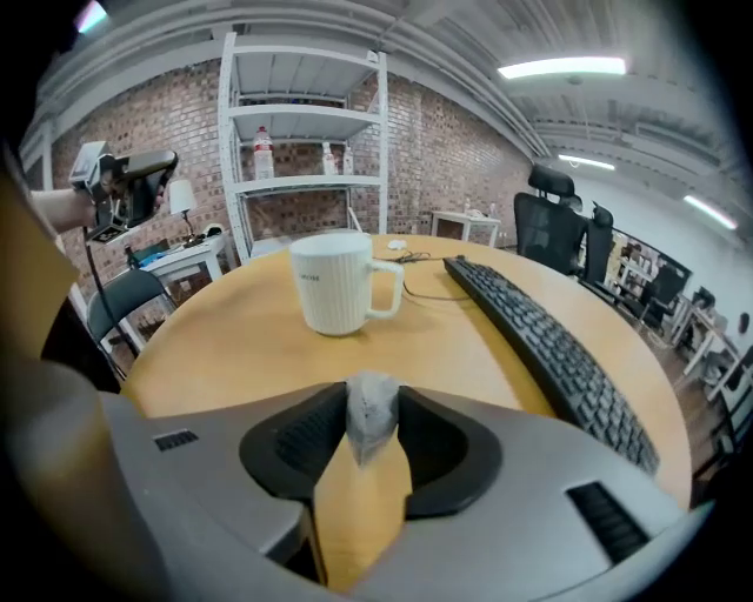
Find the depth of the cup. Reply in plain English.

Depth: 16.0cm.

Could you tell me whether the cup would fit into a gap 20cm wide?

yes

